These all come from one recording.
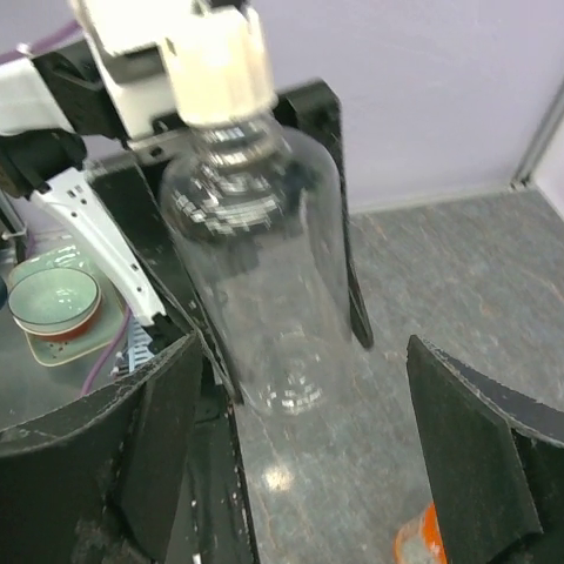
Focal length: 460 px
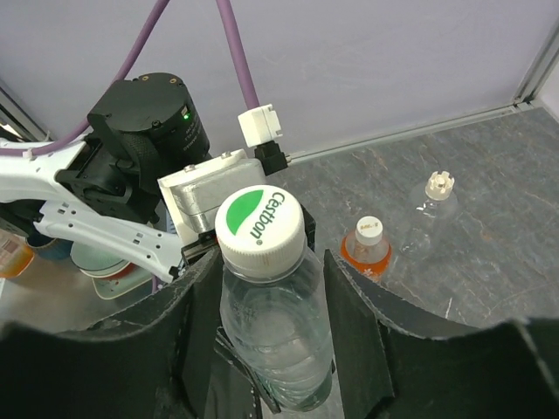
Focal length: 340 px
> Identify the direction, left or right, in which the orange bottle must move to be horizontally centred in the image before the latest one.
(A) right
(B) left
B
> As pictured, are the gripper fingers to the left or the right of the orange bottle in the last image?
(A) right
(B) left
B
